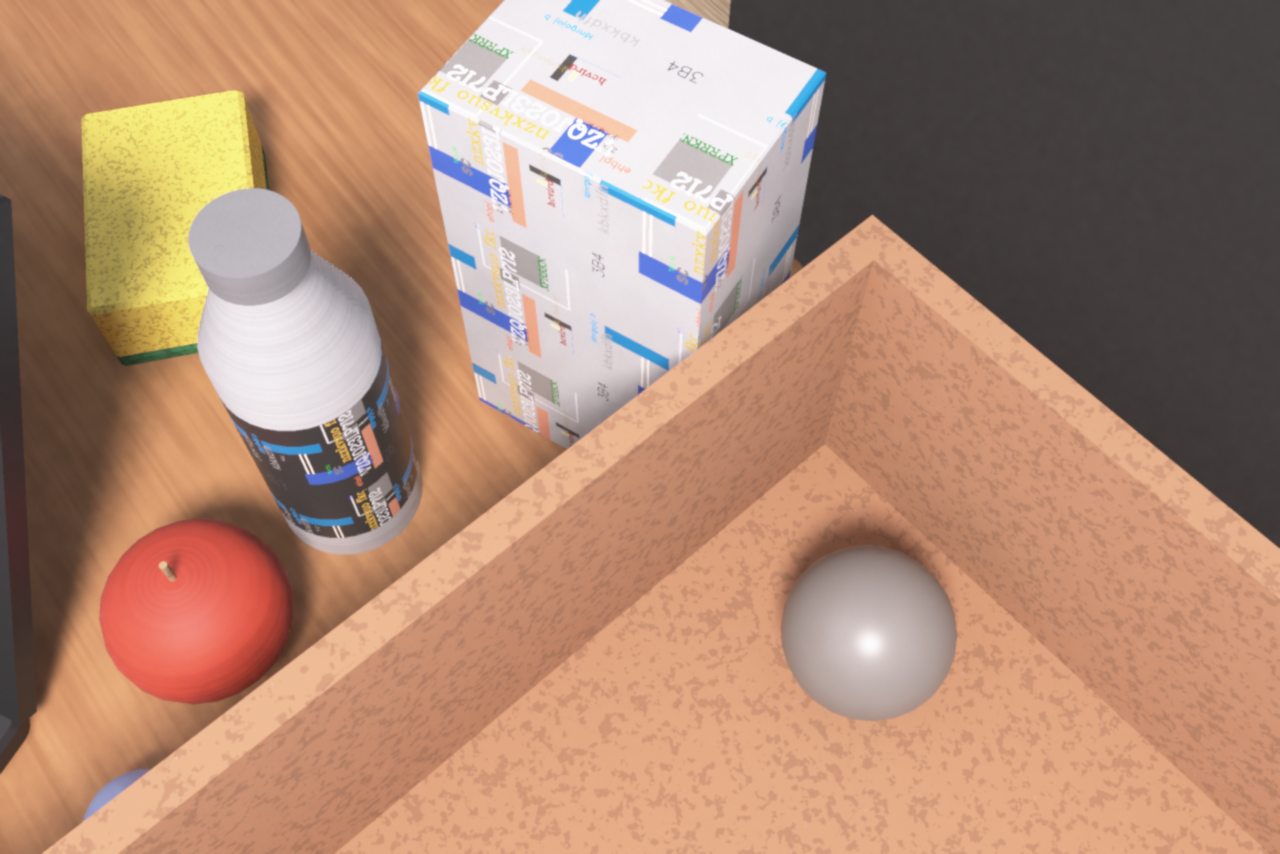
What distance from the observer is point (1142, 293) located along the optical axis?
82.5 cm

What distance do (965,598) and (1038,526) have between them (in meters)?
0.062

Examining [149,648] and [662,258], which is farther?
[149,648]

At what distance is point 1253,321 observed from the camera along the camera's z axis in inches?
29.98

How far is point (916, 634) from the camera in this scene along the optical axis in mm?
409

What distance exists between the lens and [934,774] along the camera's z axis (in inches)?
17.37

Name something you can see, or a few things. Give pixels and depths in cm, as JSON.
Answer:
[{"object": "sponge", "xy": [155, 213], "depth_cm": 50.7}, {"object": "box", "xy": [611, 195], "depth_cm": 35.2}]

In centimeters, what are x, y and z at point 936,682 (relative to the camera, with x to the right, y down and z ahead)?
(9.3, 8.0, 41.8)

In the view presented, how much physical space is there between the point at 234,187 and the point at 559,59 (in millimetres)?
197

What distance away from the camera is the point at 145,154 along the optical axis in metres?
0.521

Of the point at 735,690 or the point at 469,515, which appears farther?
the point at 469,515

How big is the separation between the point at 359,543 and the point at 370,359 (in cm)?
9.8

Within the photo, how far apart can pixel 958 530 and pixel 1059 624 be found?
45 mm

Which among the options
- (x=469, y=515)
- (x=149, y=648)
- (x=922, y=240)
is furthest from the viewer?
(x=922, y=240)

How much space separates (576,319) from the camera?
1.367ft

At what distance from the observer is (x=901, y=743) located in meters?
0.446

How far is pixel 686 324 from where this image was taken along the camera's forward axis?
0.382m

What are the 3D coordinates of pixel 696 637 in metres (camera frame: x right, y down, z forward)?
(0.020, 0.073, 0.464)
